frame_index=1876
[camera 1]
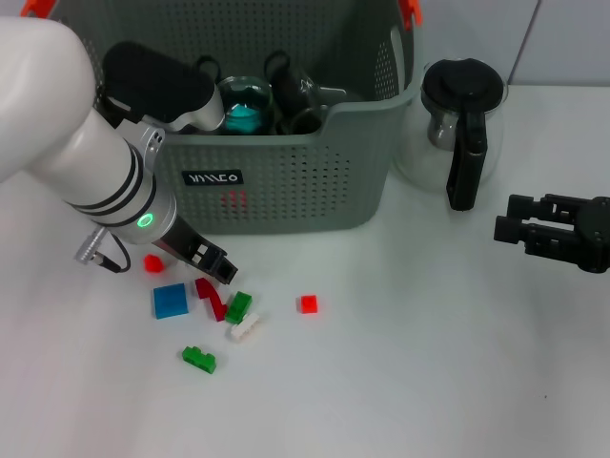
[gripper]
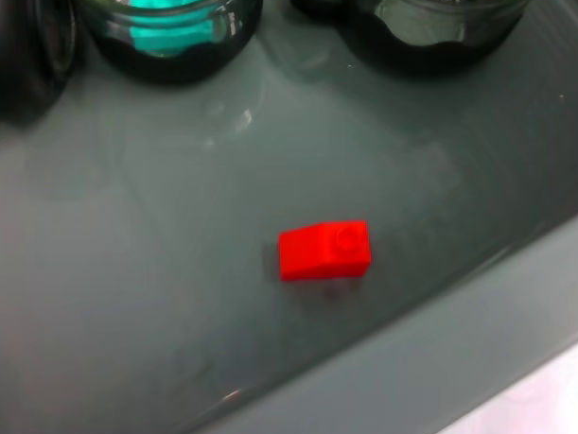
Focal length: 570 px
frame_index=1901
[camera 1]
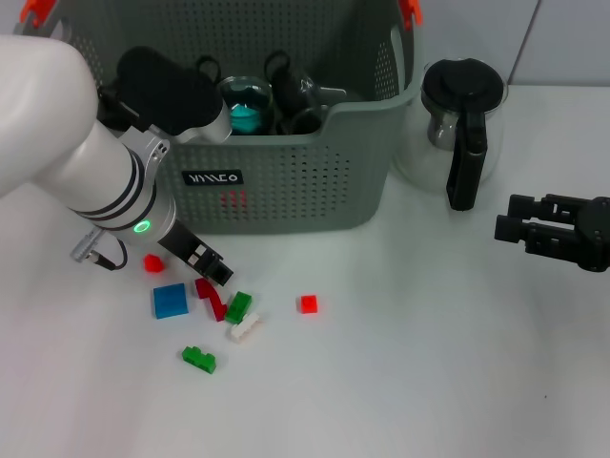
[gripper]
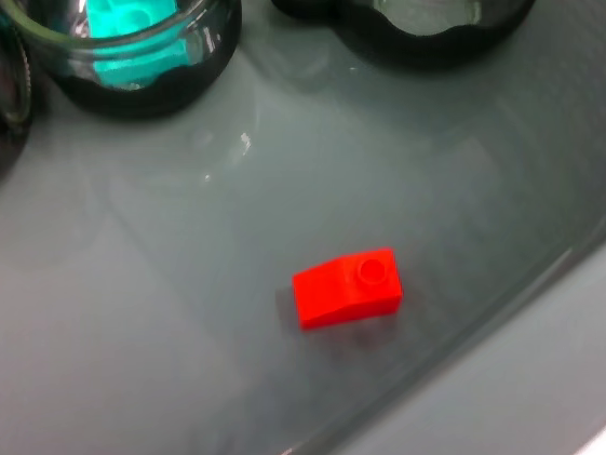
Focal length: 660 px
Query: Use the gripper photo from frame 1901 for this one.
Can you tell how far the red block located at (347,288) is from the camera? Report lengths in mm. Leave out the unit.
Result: 192
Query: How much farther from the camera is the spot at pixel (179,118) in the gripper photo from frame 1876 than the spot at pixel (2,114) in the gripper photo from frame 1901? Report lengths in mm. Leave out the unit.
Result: 34
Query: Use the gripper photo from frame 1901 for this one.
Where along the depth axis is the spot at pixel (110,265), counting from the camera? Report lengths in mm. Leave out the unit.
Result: 223
